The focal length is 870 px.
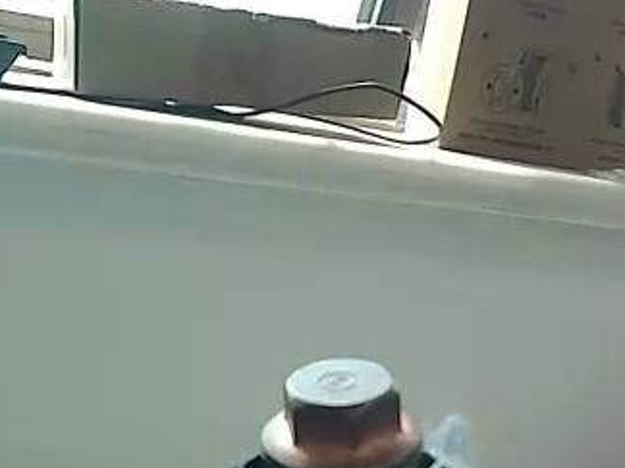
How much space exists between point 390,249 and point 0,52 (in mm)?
237

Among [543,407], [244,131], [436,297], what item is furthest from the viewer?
[543,407]

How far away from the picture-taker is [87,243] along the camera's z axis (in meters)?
0.470

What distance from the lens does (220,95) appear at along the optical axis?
475 millimetres

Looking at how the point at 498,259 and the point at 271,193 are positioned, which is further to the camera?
the point at 498,259

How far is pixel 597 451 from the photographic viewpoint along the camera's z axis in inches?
24.08

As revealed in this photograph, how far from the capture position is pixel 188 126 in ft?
1.447

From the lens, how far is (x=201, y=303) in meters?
0.496

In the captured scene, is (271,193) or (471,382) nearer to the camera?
(271,193)

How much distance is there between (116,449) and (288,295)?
133 millimetres

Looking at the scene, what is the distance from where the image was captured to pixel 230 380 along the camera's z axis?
0.510 m

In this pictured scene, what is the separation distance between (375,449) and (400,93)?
42.3cm

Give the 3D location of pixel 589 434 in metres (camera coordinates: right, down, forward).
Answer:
(0.199, 0.143, 0.606)

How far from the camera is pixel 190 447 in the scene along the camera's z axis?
1.673ft

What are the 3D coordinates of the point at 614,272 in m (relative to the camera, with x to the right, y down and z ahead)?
(0.205, 0.026, 0.583)

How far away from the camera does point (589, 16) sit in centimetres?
56.9

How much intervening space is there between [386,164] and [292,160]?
0.055m

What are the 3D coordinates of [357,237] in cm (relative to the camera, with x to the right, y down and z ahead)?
(2.7, 0.2, 51.9)

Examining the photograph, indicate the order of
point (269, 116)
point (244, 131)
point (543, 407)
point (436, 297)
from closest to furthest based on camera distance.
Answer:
point (244, 131), point (269, 116), point (436, 297), point (543, 407)

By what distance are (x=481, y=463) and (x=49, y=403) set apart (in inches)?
11.30

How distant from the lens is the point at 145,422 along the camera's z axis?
499 millimetres

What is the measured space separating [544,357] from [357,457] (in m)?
0.495

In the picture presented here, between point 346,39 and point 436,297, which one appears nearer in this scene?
point 346,39
